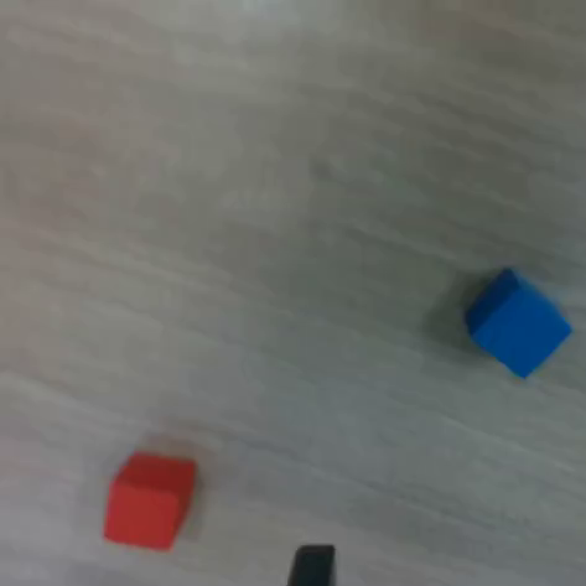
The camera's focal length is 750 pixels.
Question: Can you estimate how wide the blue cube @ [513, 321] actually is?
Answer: roughly 0.03 m

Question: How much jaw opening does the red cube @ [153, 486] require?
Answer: roughly 0.03 m

